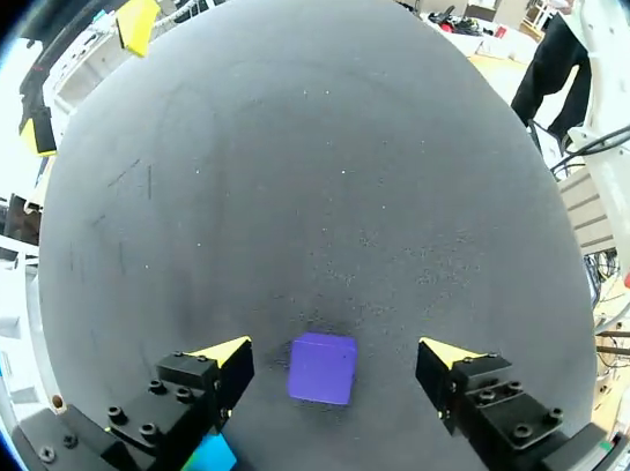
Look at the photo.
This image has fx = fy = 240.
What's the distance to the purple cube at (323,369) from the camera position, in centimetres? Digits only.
10.2
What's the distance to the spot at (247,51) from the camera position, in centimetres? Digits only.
20.8
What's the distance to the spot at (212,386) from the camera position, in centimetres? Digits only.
6.6
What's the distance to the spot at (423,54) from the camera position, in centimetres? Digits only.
18.2
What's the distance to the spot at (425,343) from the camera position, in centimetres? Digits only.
9.2
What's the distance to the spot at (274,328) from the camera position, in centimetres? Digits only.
13.8
